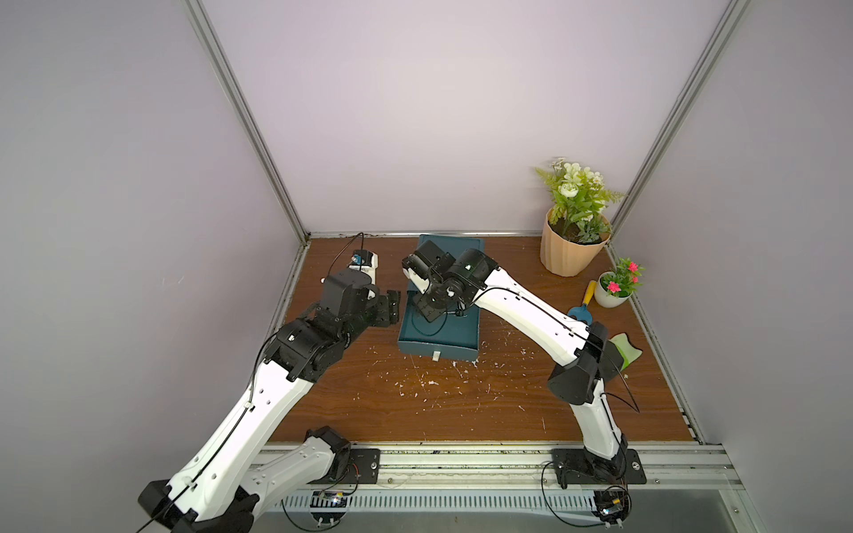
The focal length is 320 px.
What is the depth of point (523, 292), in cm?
52.3
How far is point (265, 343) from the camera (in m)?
0.452
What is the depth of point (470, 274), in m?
0.526
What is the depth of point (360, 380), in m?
0.886
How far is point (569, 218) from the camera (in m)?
1.002
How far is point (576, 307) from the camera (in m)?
1.023
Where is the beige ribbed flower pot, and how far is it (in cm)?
(561, 257), 102.0 cm
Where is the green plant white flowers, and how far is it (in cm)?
(580, 195), 91.4 cm
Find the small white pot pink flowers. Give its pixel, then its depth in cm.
(611, 291), 93.2 cm
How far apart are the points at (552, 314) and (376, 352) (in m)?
0.589
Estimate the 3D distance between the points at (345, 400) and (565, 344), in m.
0.622
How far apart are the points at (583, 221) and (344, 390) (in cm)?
86.6
